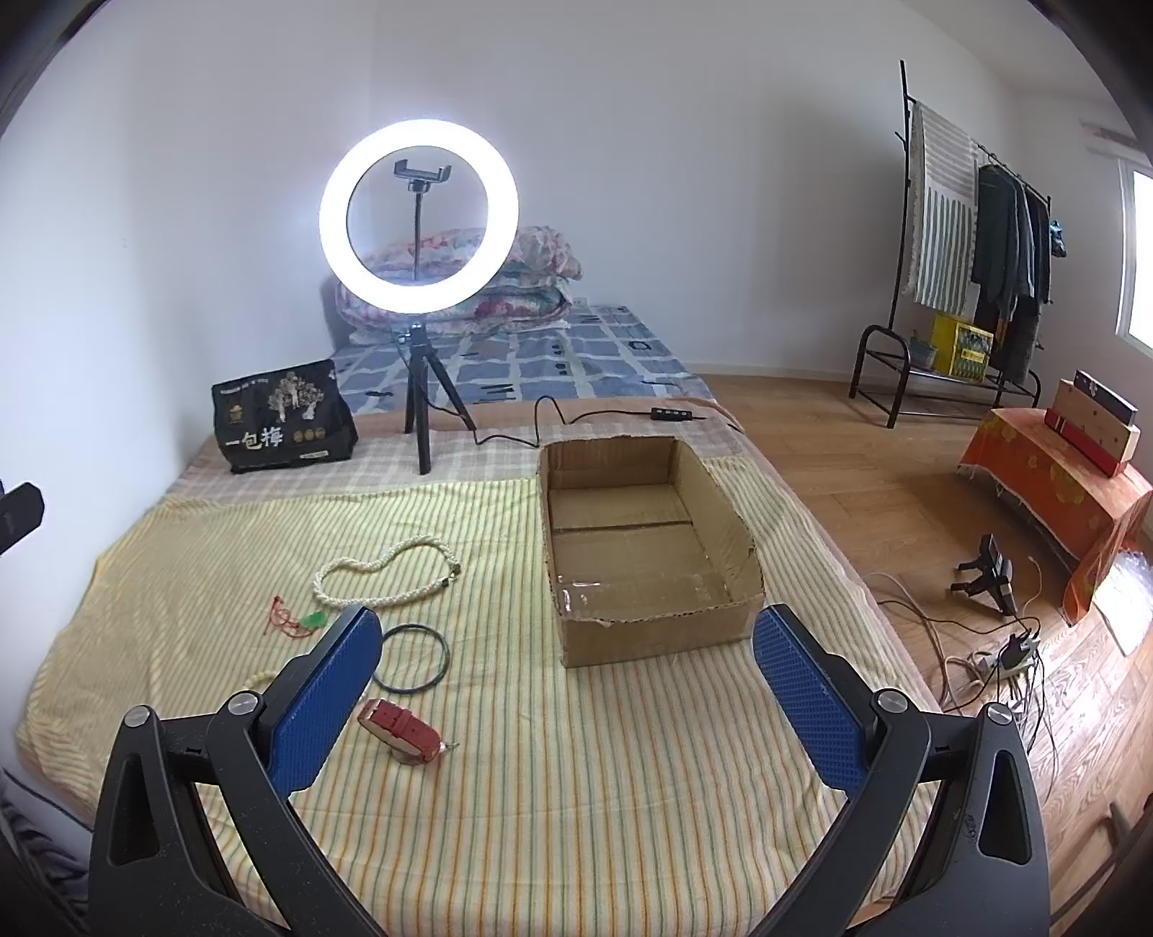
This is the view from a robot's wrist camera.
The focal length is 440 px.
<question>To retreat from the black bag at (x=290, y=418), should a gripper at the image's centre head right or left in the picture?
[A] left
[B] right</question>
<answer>[B]</answer>
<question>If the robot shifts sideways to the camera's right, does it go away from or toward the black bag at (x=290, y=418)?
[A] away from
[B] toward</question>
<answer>[A]</answer>
